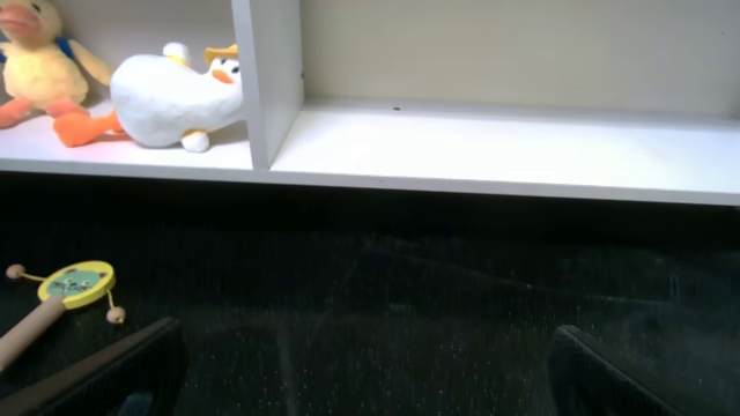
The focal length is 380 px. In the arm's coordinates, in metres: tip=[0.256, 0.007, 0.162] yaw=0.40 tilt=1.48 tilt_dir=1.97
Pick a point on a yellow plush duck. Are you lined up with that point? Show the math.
Yellow plush duck: at (47, 87)
Spot straight below the gripper: below the image
Offset right in the image ~ -0.315 m
Offset up in the image ~ 0.296 m
Image right, in the arm's axes = (cos(yaw), sin(yaw)) = (cos(0.40), sin(0.40)) = (0.921, 0.389)
Image up, in the arm's axes = (-sin(yaw), cos(yaw)) = (-0.389, 0.921)
Move = offset right * image right + offset up * image up = -0.315 * (0.921, 0.389) + 0.296 * (-0.389, 0.921) = (-0.405, 0.150) m
Goal = tip + move = (0.256, 0.007) + (-0.405, 0.150) = (-0.149, 0.157) m
Length of the move = sqrt((-0.405)**2 + 0.150**2) = 0.432 m
Lined up (within 0.02 m)? 0.432 >= 0.02, so no
